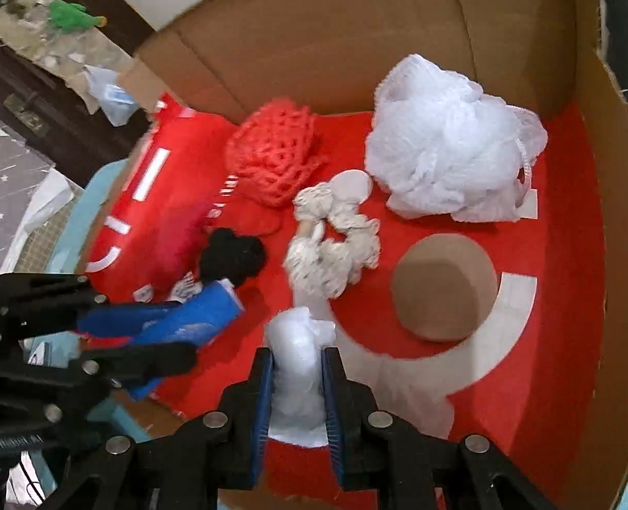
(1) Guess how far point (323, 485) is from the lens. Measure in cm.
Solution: Roughly 12.4cm
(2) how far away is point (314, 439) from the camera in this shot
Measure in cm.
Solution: Roughly 10.8cm
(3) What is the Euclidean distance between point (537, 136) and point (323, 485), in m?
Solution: Roughly 0.199m
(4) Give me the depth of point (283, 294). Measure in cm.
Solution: Roughly 19.1cm
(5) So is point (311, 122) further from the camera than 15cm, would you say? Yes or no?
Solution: Yes
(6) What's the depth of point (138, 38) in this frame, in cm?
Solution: Roughly 109.4cm
